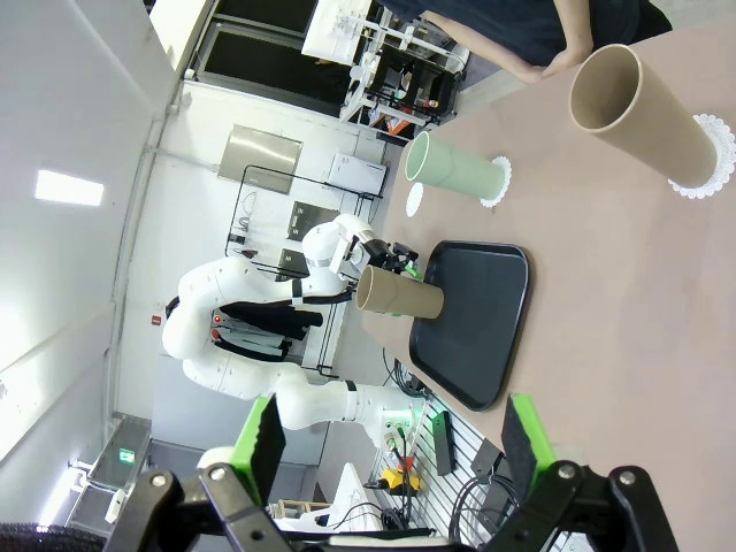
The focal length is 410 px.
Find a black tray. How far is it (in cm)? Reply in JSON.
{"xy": [464, 350], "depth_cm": 69.6}
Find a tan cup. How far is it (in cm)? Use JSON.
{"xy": [612, 75], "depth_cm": 29.7}
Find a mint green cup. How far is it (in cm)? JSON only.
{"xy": [438, 163], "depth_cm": 64.2}
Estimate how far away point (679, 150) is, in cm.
27.5
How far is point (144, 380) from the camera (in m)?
4.353
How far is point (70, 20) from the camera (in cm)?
167.8
